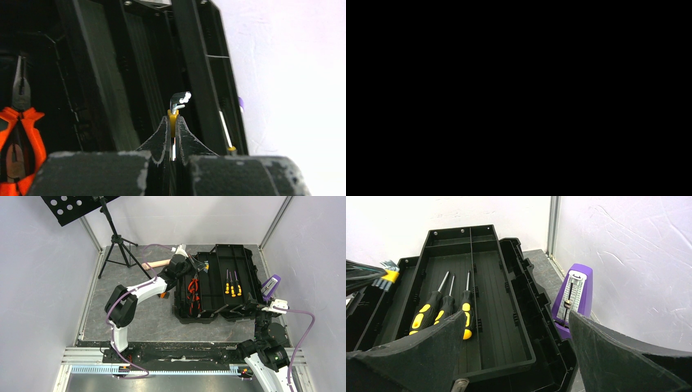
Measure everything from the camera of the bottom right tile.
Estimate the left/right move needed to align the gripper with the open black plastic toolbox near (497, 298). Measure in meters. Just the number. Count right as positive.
-0.033
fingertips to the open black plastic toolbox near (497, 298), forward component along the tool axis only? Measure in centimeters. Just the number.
9.5
